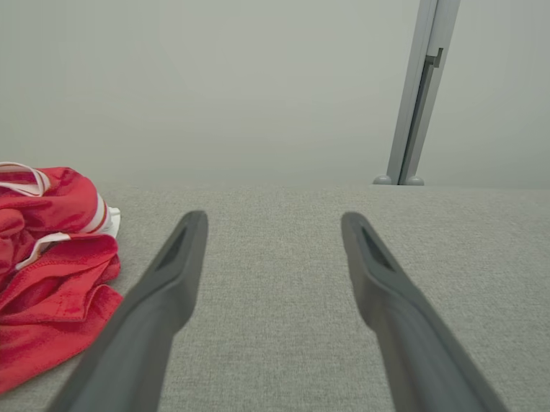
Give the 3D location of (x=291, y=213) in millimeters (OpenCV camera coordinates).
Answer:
(18, 8, 385)

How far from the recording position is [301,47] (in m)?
0.630

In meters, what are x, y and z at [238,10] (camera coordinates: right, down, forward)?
(-0.063, -0.339, 0.603)

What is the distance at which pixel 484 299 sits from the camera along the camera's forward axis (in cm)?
26.7

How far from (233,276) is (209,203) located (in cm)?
13.4

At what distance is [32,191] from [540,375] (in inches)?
14.76

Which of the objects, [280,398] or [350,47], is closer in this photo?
[280,398]

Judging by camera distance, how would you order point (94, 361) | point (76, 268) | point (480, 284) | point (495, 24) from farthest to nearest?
point (495, 24), point (480, 284), point (76, 268), point (94, 361)

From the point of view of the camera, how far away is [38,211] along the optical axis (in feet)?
0.862

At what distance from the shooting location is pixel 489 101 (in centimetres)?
66.5

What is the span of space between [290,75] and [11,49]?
520 millimetres

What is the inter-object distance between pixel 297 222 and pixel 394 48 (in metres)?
0.445

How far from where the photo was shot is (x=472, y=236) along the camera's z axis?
0.342m

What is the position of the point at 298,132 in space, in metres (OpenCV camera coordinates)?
(0.048, -0.150, 0.713)

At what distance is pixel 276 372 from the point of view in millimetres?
220

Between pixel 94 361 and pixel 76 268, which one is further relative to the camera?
pixel 76 268

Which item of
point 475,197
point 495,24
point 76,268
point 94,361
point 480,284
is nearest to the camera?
point 94,361

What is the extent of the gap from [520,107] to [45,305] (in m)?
0.810

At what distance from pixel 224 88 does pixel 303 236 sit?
437mm

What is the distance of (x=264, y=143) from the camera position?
2.392 feet

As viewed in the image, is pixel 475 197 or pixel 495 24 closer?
pixel 475 197

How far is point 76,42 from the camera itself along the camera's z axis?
0.638 m

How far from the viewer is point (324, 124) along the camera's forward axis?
0.703 metres
